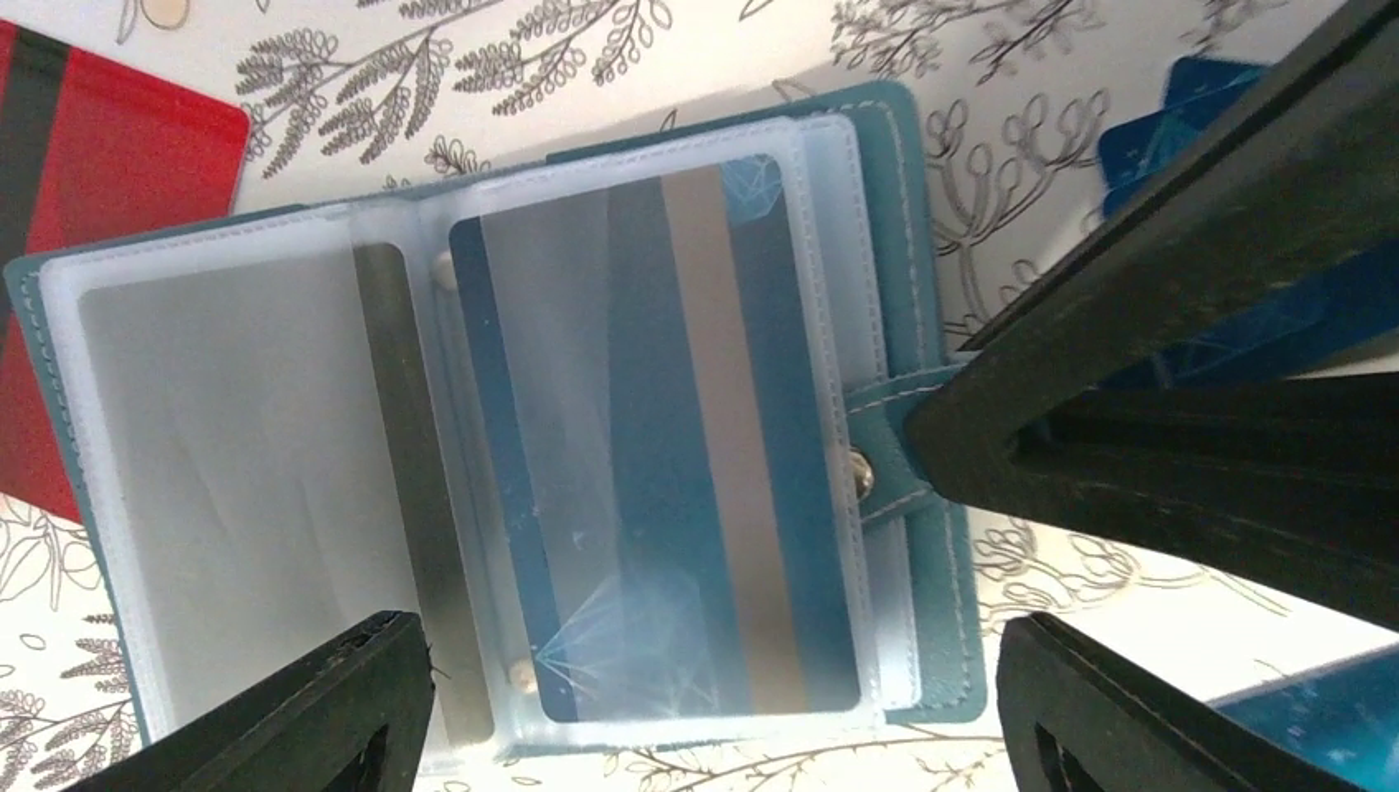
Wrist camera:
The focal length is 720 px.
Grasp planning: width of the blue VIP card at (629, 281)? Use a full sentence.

The real-world width of the blue VIP card at (629, 281) is close to 5.3 cm.

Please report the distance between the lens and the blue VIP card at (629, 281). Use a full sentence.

The depth at the blue VIP card at (629, 281) is 10.8 cm.

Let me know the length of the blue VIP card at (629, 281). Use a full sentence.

Measured end to end, the blue VIP card at (629, 281) is approximately 8.5 cm.

